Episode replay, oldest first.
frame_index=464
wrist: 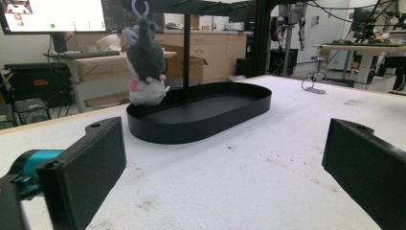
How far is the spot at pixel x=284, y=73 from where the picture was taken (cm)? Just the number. 395
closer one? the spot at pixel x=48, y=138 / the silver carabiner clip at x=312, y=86 spot at pixel x=48, y=138
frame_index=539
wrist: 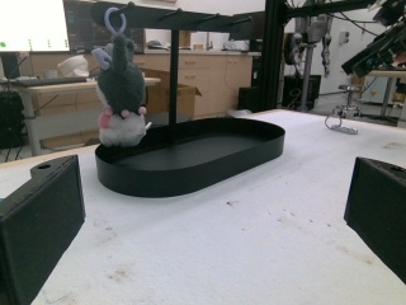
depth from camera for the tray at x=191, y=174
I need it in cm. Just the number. 28
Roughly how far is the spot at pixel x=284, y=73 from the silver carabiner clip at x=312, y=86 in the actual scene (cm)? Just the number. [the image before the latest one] 368
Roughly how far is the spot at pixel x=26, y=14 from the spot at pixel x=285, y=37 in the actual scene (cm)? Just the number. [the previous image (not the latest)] 375
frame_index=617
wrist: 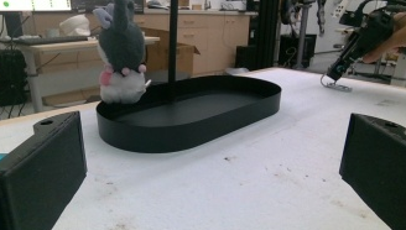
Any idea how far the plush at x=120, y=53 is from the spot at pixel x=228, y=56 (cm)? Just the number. 331
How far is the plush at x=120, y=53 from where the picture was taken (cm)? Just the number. 30
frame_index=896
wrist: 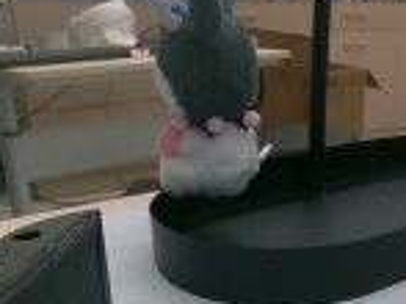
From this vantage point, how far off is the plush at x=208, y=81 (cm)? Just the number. 33
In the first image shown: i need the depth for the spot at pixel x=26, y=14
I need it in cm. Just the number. 124
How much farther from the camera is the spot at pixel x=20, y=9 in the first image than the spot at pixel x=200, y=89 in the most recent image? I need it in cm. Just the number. 89
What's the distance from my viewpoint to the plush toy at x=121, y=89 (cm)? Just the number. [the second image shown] 30
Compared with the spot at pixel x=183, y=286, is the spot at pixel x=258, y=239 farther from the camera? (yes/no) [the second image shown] yes
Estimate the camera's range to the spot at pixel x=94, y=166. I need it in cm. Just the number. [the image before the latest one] 24
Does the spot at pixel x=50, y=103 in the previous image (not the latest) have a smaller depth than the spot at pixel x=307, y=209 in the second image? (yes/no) no
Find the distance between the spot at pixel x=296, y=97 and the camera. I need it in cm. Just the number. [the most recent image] 224
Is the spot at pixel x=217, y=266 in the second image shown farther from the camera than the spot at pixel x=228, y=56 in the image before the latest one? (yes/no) no
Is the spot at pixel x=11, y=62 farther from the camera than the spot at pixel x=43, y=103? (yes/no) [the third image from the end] no
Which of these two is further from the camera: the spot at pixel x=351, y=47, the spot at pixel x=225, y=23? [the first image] spot at pixel x=225, y=23
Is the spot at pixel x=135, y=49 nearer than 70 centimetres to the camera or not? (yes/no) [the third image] yes
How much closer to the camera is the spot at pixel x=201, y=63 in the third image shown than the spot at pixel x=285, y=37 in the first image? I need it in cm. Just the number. 53
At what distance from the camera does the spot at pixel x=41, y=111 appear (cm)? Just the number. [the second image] 211
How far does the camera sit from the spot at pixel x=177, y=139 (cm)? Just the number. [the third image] 27
